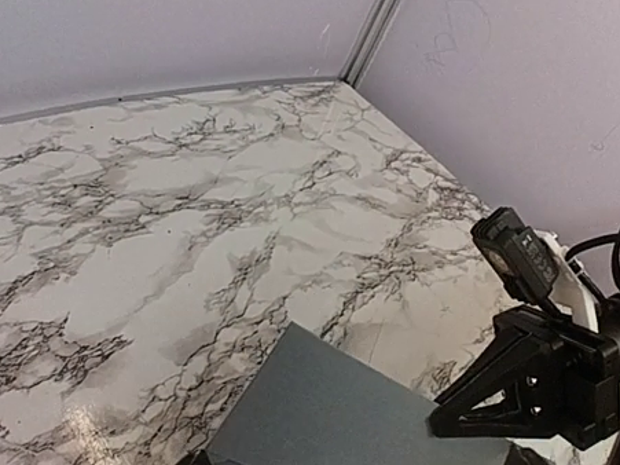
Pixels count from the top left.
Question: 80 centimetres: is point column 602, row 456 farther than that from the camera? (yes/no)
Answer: No.

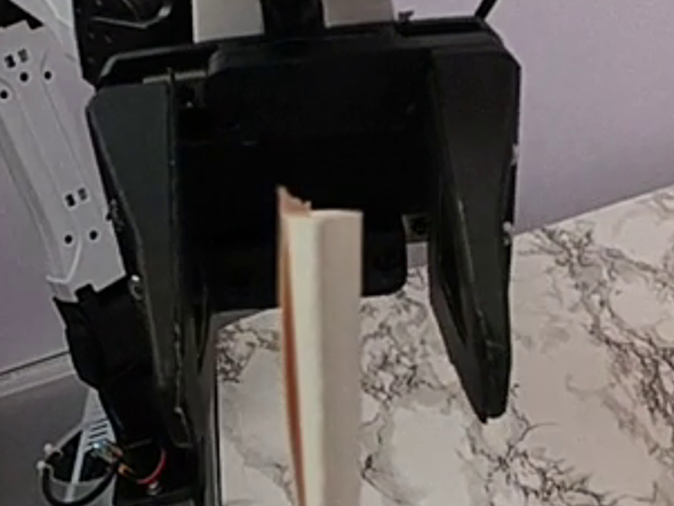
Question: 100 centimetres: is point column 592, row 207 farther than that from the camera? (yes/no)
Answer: No.

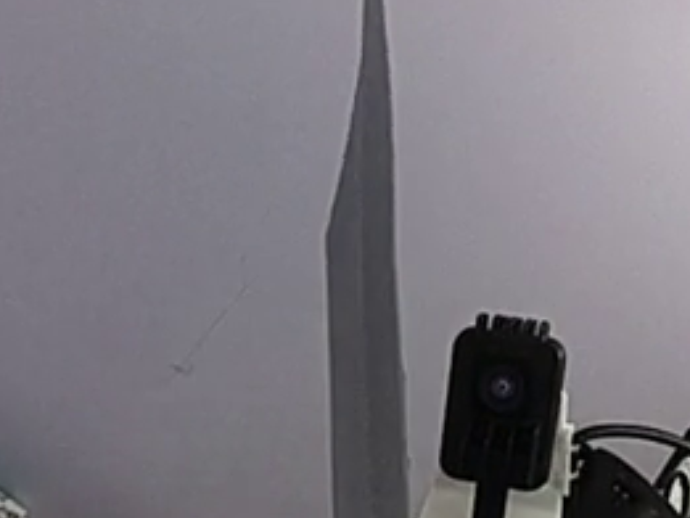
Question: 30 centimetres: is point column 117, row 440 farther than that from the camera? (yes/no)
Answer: Yes.

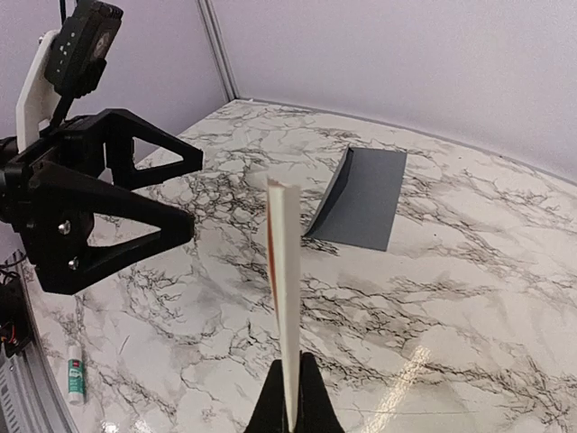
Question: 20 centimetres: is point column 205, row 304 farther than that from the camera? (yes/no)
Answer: Yes.

